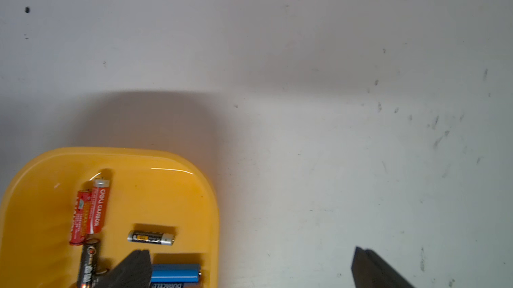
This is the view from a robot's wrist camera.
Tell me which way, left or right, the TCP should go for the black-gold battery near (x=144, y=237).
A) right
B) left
B)
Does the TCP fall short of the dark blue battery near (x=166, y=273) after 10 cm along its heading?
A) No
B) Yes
A)
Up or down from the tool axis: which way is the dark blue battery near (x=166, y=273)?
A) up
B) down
B)
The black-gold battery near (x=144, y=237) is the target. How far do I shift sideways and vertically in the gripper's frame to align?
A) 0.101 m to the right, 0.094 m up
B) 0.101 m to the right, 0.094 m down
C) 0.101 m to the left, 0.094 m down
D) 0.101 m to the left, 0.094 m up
C)
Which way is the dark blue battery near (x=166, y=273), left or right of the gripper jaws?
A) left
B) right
A)
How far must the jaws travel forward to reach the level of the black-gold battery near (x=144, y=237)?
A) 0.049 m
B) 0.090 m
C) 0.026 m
B)
